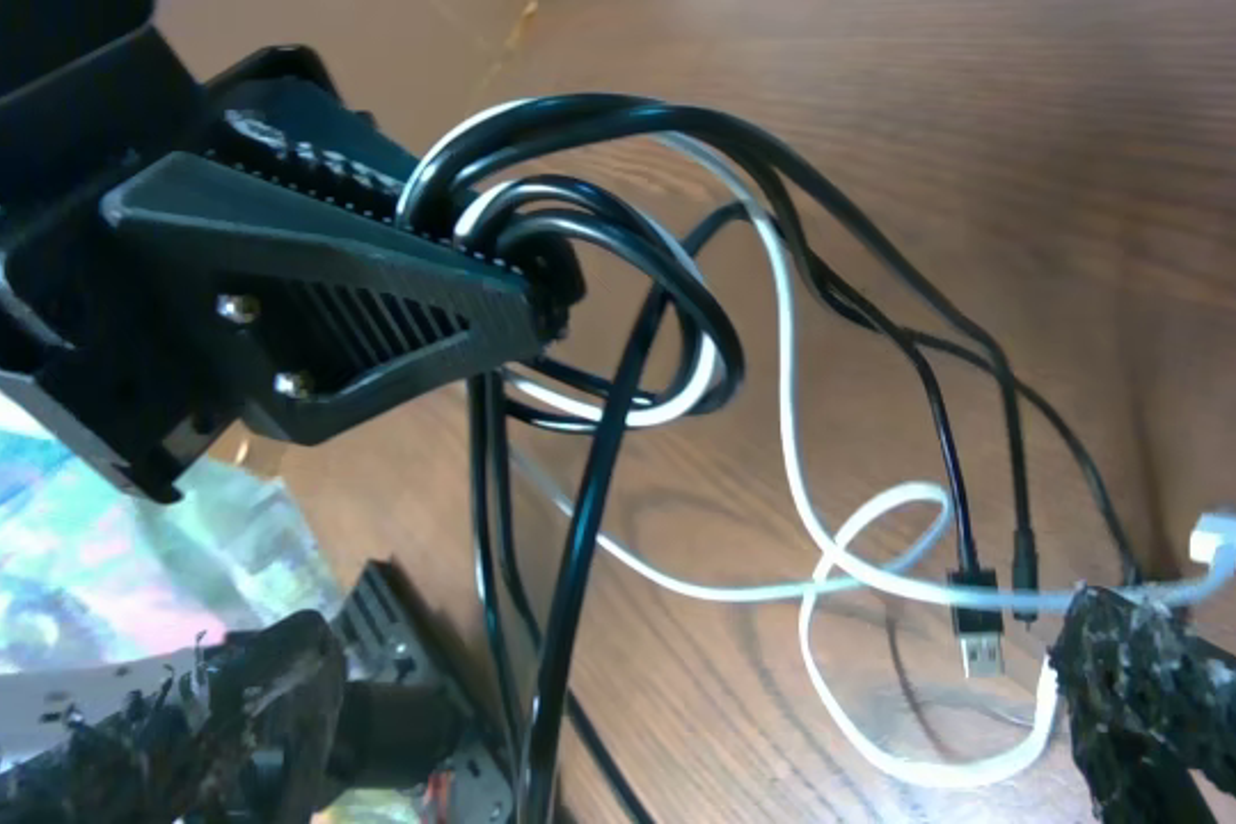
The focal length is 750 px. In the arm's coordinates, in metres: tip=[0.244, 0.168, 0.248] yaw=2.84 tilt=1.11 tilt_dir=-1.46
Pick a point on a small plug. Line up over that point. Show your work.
Small plug: at (976, 626)
Spot straight below the gripper: (1126, 790)
Gap right in the image ≈ -0.040 m
Gap up in the image ≈ 0.065 m
Image right, in the arm's axes = (cos(yaw), sin(yaw)) = (cos(2.84), sin(2.84)) = (-0.955, 0.297)
Image up, in the arm's axes = (-sin(yaw), cos(yaw)) = (-0.297, -0.955)
Move = gap right × image right + gap up × image up = -0.040 × (-0.955, 0.297) + 0.065 × (-0.297, -0.955) = (0.019, -0.074) m
Target = tip + move = (0.244, 0.168) + (0.019, -0.074) = (0.263, 0.094) m
Distance to move = √(0.019² + (-0.074)²) = 0.076 m
Lined up already (within 0.02 m)? 0.076 ≥ 0.02, so no
